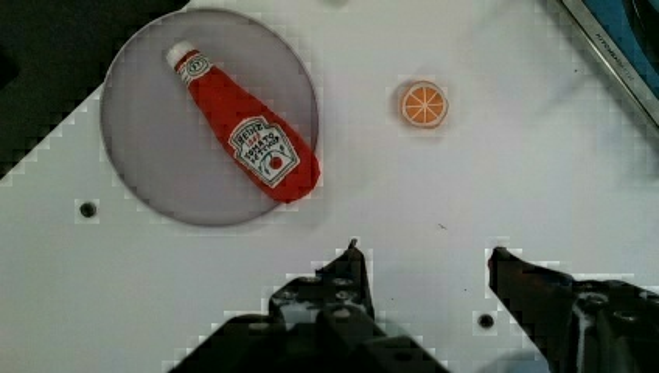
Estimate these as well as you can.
Less than 37 cm between the lens and point 563,120? Answer yes or no.
no
depth of point 490,328
Answer in a sentence.
It's 55.1 cm away.
Locate the ketchup with one point. Answer "not visible" if you can't see it.
246,135
Any plate in view? Answer yes or no.
yes
